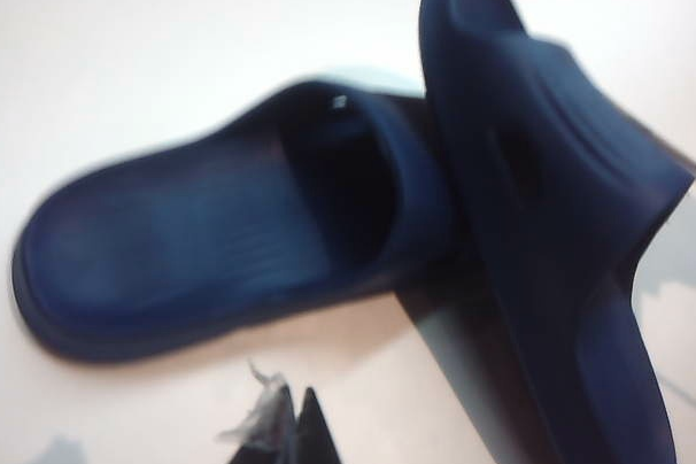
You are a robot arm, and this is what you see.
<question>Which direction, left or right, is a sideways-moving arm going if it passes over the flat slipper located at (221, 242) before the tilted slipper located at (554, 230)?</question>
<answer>Right</answer>
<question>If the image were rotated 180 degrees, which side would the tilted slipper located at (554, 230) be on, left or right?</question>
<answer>Left</answer>
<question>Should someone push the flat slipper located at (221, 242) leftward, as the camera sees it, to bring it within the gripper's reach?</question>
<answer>No</answer>
